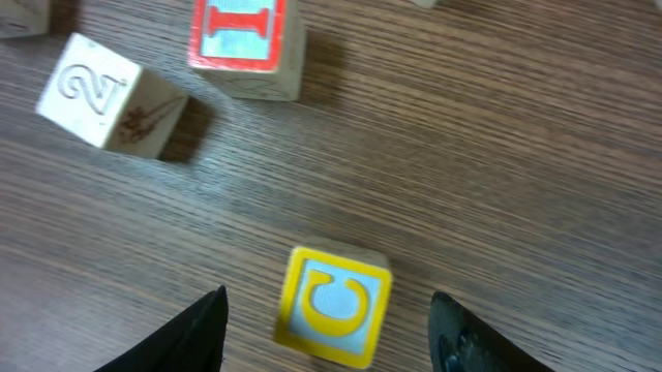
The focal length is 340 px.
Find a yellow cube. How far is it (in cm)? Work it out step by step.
Position in the image: (338, 278)
Opposite edges: (283, 289), (384, 314)
Span in pixels = sqrt((384 - 283)**2 + (314 - 289)**2) = 104 px
Real span ~ 2.9 cm
Distance from the camera = focal length * real span / span in pixels = 340 * 2.9 / 104 = 9.5 cm
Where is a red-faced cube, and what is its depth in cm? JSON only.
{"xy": [246, 47], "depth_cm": 10.1}
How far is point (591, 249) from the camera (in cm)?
11.6
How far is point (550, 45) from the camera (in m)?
0.120
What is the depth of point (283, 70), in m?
0.106
